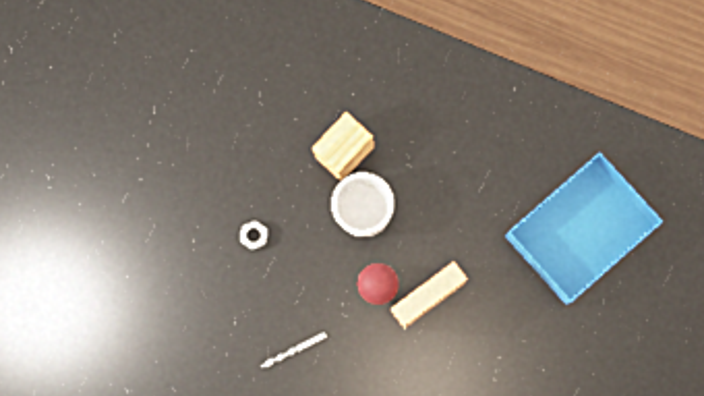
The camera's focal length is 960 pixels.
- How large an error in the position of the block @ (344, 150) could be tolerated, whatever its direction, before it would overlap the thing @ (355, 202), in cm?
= 0.9
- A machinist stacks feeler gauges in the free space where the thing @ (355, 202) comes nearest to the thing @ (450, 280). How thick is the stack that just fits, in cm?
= 7.3
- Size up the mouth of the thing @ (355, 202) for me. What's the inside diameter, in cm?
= 5.5
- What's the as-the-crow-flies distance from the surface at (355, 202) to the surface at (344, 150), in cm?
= 6.3
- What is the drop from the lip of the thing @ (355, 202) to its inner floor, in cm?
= 3.8
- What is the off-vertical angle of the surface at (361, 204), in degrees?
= 90
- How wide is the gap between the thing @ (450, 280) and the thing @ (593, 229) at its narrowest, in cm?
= 6.6
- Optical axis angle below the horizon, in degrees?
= 79
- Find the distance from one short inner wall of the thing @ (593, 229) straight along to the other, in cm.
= 12.3
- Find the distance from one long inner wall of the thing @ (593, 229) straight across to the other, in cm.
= 9.2
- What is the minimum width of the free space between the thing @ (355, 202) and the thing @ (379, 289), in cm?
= 3.1
